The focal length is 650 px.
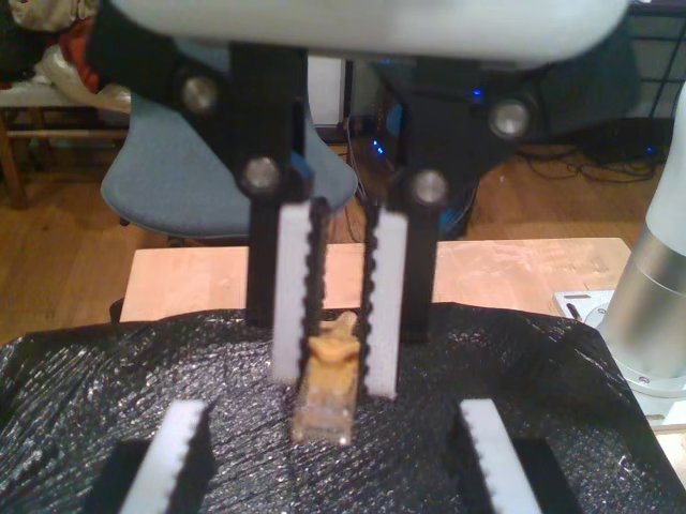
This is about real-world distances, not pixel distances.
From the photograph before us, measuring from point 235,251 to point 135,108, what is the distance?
820 mm

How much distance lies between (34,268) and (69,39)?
56.7cm

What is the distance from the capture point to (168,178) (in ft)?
4.05

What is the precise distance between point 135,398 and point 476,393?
25.2 centimetres

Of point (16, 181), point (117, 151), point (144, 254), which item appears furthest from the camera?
point (117, 151)

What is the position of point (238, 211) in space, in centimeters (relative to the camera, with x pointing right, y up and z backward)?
(-19.0, 9.1, -117.5)

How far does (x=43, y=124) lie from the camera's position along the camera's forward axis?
6.312ft

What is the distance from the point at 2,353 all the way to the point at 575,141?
84.07 inches

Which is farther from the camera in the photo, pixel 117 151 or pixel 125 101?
pixel 117 151

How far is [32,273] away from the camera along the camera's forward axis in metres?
1.64

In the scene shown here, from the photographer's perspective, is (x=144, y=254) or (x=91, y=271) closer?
(x=144, y=254)

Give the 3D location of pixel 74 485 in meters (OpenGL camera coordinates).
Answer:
(-0.173, -0.143, -0.423)

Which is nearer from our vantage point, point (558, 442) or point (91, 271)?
point (558, 442)

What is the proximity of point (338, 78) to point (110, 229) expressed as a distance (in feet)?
2.63

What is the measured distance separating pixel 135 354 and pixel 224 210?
70.0 cm

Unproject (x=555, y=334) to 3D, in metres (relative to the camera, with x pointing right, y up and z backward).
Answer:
(0.181, -0.062, -0.562)

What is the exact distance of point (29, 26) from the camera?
59.88 inches

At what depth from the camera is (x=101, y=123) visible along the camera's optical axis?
1.96 m

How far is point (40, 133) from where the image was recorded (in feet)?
6.16

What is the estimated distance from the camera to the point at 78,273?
1653mm

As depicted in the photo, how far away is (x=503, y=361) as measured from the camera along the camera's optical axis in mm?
531

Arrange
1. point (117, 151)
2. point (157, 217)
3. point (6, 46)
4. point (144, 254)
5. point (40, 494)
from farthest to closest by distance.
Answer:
point (117, 151) > point (6, 46) > point (157, 217) > point (144, 254) > point (40, 494)

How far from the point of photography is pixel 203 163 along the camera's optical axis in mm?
1284
